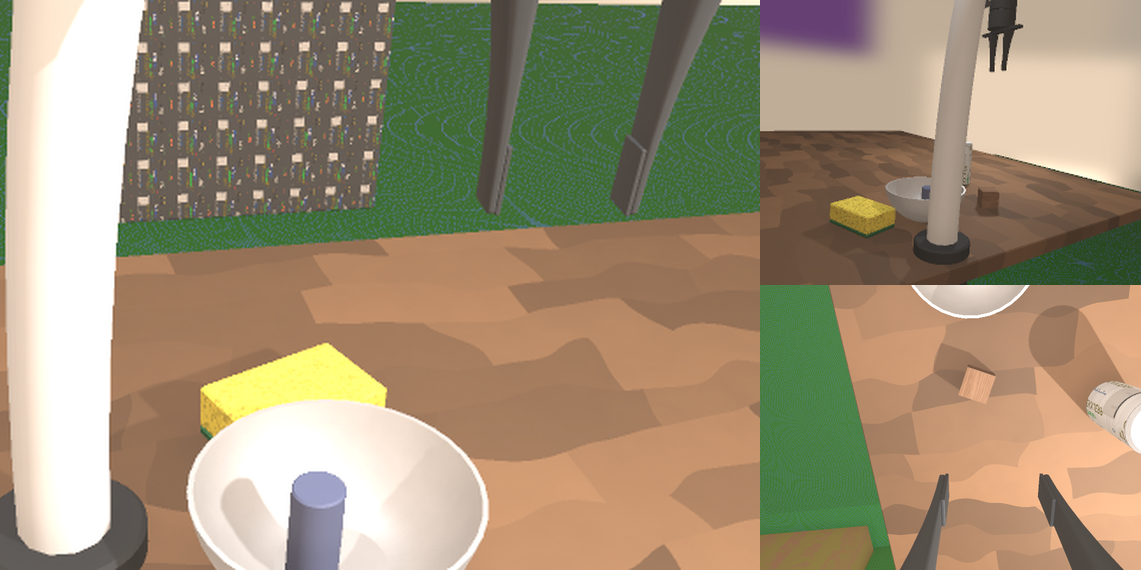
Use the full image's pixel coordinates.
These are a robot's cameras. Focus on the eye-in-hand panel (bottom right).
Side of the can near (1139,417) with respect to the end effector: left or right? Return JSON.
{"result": "right"}
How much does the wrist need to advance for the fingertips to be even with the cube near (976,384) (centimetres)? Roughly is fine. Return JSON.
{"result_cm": 27}
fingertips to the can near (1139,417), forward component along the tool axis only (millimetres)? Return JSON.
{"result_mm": 182}
